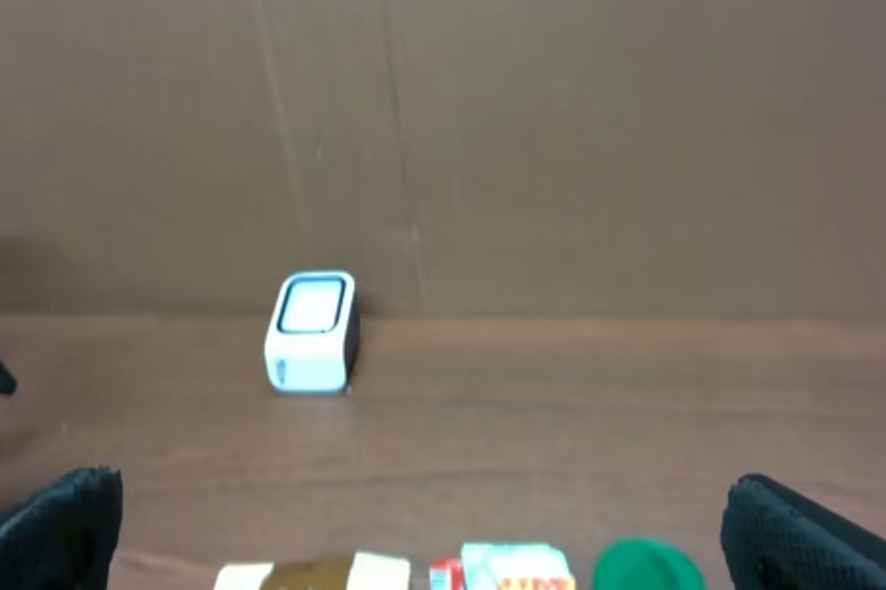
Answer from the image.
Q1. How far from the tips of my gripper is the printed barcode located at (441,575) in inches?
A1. 17.0 inches.

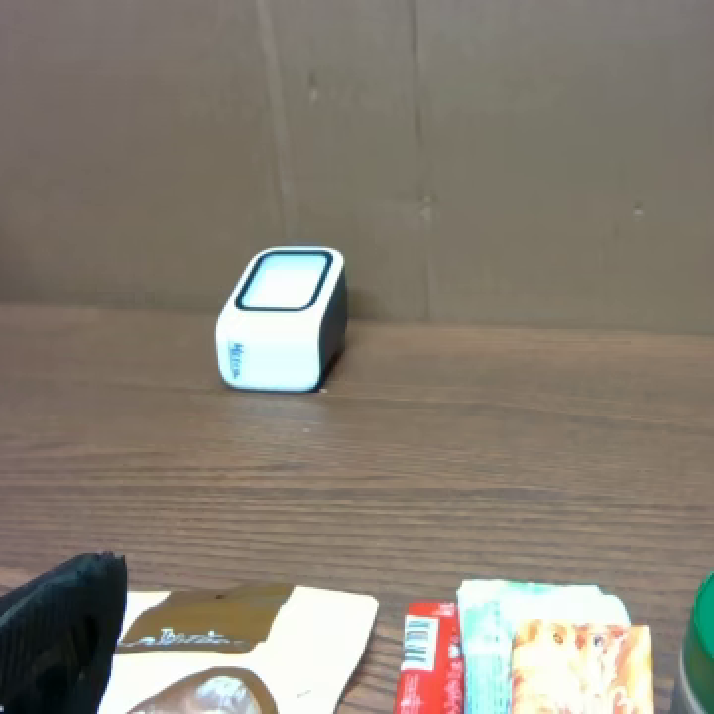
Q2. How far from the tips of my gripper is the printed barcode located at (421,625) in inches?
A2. 9.0 inches.

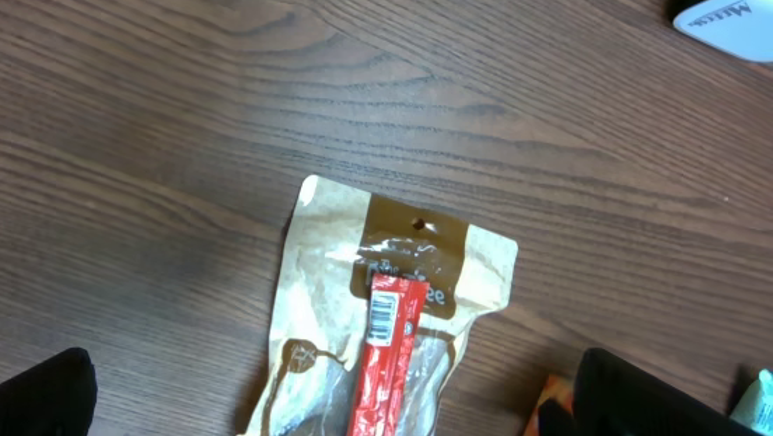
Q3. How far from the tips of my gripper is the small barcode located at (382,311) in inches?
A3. 6.8 inches.

